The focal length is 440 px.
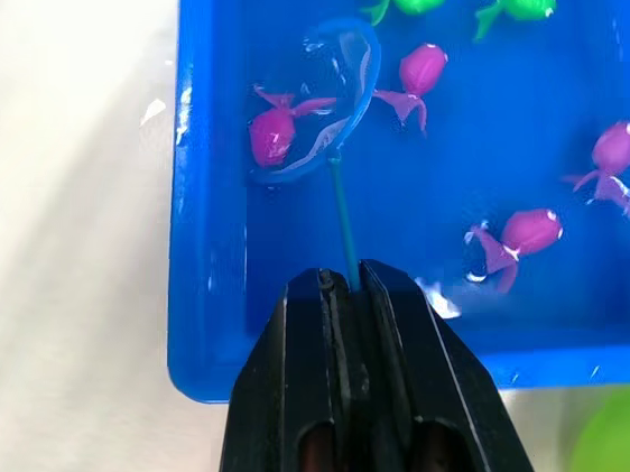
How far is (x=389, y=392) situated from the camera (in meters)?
0.063

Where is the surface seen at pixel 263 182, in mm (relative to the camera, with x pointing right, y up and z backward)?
(-20, 21, -168)

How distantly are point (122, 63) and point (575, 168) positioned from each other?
20.8cm

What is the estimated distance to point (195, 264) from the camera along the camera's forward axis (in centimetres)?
11.2

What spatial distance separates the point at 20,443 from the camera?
172 mm

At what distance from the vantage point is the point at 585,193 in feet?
0.585

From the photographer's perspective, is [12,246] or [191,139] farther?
[12,246]

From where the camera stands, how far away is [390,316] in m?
0.069

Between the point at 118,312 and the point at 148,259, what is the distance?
0.081 ft

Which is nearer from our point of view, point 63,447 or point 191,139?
point 191,139

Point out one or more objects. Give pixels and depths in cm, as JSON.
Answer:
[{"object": "pink fish", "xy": [270, 136], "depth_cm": 16.6}]

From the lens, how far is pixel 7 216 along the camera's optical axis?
191mm

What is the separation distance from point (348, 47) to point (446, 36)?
45 millimetres

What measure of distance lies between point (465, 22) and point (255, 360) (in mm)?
185

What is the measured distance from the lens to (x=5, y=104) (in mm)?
199

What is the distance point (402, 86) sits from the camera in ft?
0.597

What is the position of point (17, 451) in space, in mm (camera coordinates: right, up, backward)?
(-117, -85, -171)
